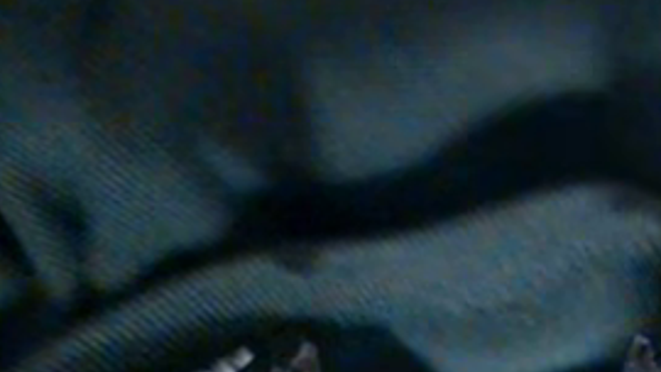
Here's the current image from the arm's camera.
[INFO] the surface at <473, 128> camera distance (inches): 5.0
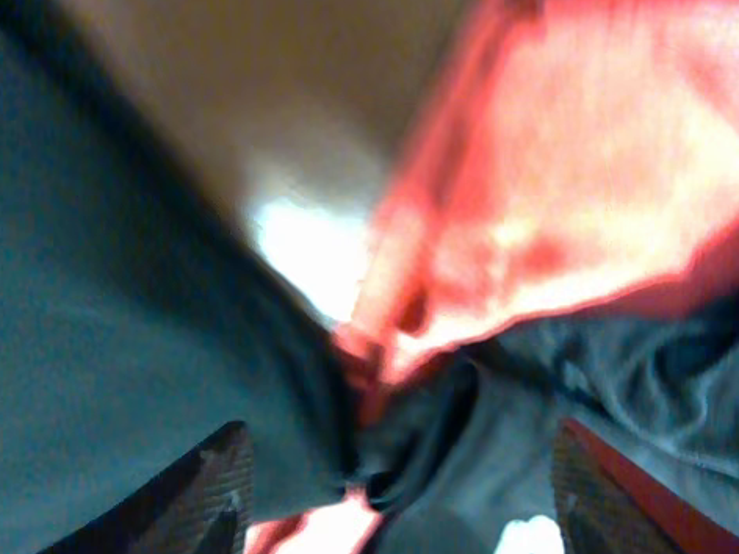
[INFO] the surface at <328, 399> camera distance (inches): 5.1
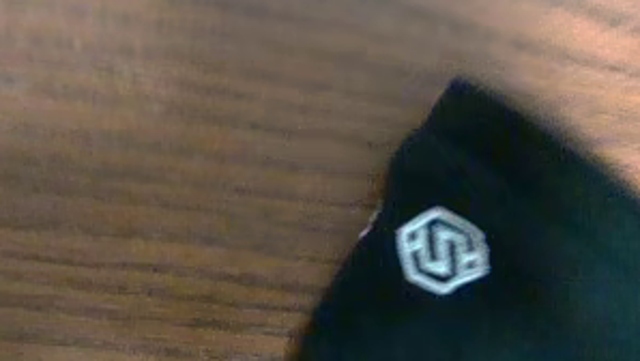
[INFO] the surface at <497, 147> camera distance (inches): 6.3
